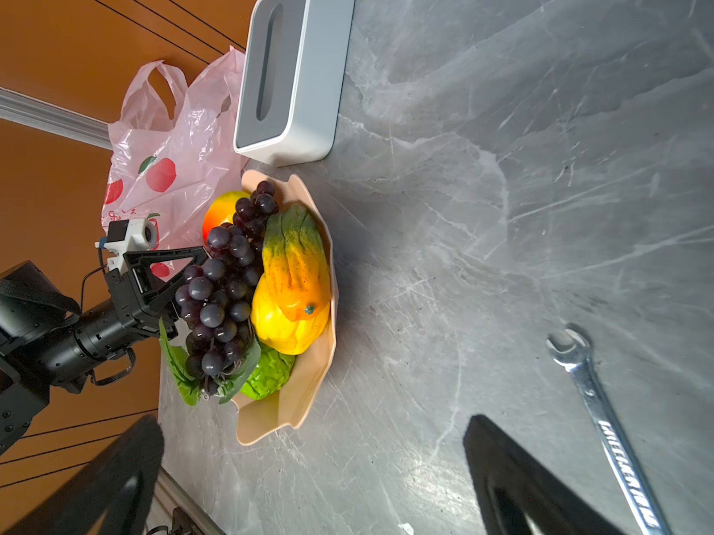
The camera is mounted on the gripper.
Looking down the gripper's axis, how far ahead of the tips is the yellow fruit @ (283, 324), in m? Looks like 0.116 meters.
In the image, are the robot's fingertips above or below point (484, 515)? The robot's fingertips appear above point (484, 515) in the image.
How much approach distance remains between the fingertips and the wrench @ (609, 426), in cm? Close to 4.2 centimeters.
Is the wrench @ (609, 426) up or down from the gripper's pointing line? For pointing at the wrench @ (609, 426), the required vertical shift in the gripper's own frame is down.
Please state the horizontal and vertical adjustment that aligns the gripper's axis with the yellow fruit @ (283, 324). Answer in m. It's 0.027 meters to the left and 0.049 meters down.
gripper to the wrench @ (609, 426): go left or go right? Right, that's it.
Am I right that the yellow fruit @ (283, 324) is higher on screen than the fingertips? Yes.
